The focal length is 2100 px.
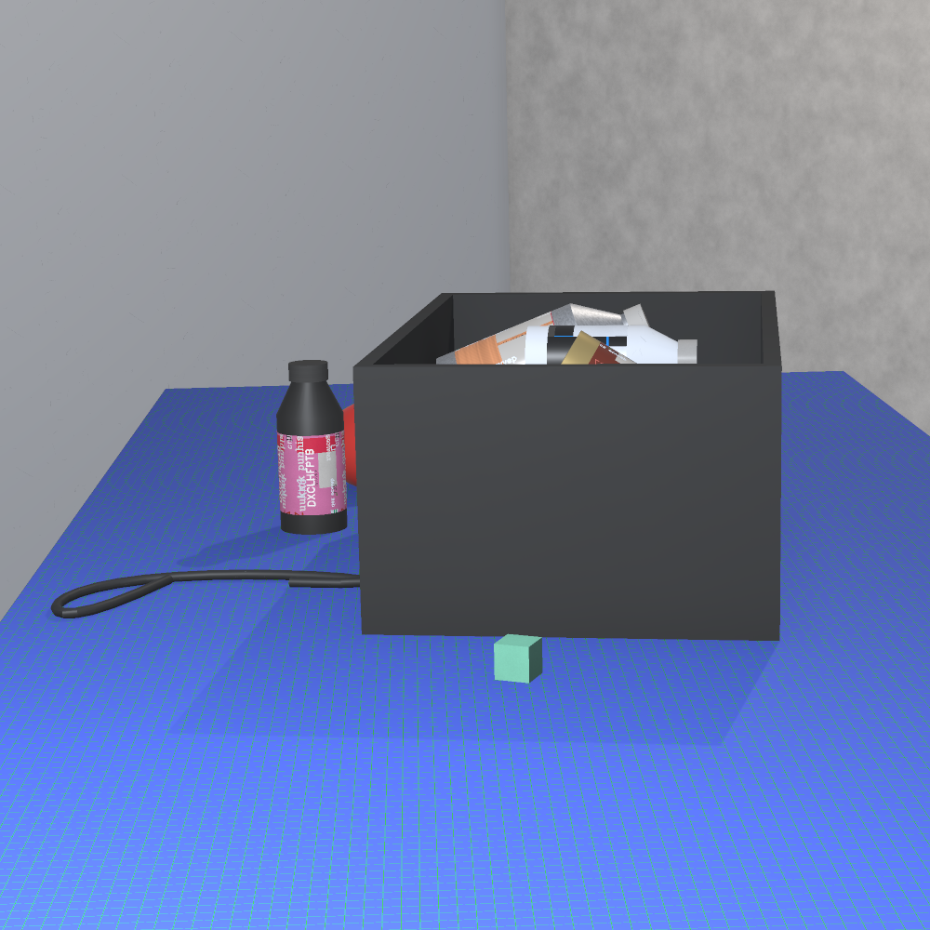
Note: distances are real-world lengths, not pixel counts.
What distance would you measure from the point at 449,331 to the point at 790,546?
1.031 ft

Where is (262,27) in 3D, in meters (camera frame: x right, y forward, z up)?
(-0.412, 4.271, 0.891)

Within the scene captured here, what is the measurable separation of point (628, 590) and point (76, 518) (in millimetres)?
555

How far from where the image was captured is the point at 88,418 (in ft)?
13.517

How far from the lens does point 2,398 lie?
3.987 metres

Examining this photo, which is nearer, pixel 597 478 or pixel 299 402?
pixel 597 478

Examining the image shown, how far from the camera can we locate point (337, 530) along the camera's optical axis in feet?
5.243

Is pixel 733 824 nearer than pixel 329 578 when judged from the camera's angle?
Yes

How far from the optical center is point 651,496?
4.185ft

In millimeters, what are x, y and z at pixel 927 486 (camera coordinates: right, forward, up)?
(377, 1708, -18)

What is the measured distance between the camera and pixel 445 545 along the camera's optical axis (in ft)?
4.262

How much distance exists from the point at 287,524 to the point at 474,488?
1.114ft

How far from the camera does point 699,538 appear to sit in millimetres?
1277

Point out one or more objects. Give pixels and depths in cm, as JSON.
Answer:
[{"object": "bottle", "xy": [311, 453], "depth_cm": 157.8}]

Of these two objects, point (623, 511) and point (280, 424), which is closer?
point (623, 511)

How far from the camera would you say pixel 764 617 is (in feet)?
4.204

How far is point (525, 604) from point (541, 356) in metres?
0.216

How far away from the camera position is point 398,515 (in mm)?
1299
